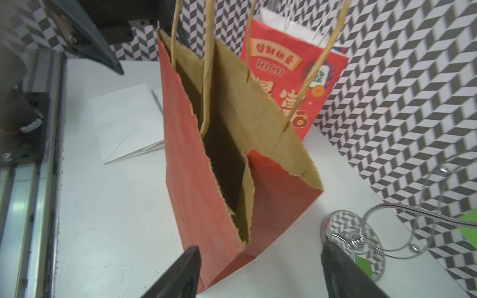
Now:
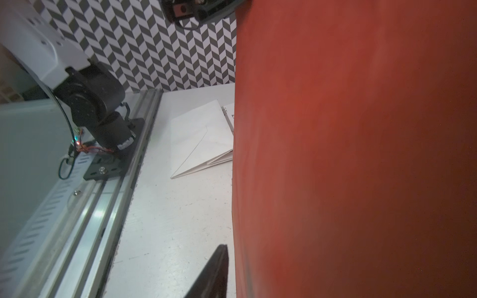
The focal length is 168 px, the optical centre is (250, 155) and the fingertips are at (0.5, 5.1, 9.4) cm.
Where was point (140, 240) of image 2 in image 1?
[82, 219]
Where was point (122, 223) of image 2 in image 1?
[54, 208]
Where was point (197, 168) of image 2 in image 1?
[132, 154]
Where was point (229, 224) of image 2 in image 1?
[169, 200]
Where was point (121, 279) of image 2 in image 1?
[70, 250]
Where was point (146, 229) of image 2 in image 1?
[86, 209]
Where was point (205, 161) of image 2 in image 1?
[141, 148]
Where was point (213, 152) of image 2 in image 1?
[148, 140]
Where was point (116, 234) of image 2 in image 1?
[49, 218]
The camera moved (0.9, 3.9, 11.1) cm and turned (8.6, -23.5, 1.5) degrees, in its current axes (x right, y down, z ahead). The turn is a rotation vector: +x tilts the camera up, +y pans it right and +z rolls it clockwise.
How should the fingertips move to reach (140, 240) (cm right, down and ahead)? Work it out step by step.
In image 1: (82, 219)
Lens distortion: small
Without the rotation = (82, 219) rotated by (-8.6, 23.5, -1.5) degrees = (180, 232)
Disparity in x = 180 − 140 = 40 px
Pixels from centre = 180 − 250 = -70 px
Depth = (focal length × move right − pixels from centre × move ahead) / disparity = (168 × 0.9 − (-70) × 11.1) / 40 = (151.2 − (-777)) / 40 = 928.2 / 40 = 23.2 cm
Right of the camera ≈ -15.3 cm
Down from the camera ≈ 11.0 cm
From the fingertips = (right, down, depth) − fingertips = (-15.3, 11.0, 23.2) − (0.5, 5.1, 9.4) = (-15.8, 5.9, 13.8) cm
Between the fingers? no
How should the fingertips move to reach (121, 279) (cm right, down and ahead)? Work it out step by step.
In image 1: (70, 250)
Lens distortion: small
Without the rotation = (70, 250) rotated by (-8.6, 23.5, -1.5) degrees = (171, 257)
Disparity in x = 171 − 121 = 50 px
Pixels from centre = 171 − 250 = -79 px
Depth = (focal length × move right − pixels from centre × move ahead) / disparity = (168 × 0.9 − (-79) × 11.1) / 50 = (151.2 − (-876.9)) / 50 = 1028.1 / 50 = 20.6 cm
Right of the camera ≈ -16.0 cm
Down from the camera ≈ 14.3 cm
From the fingertips = (right, down, depth) − fingertips = (-16.0, 14.3, 20.6) − (0.5, 5.1, 9.4) = (-16.5, 9.2, 11.2) cm
Between the fingers? no
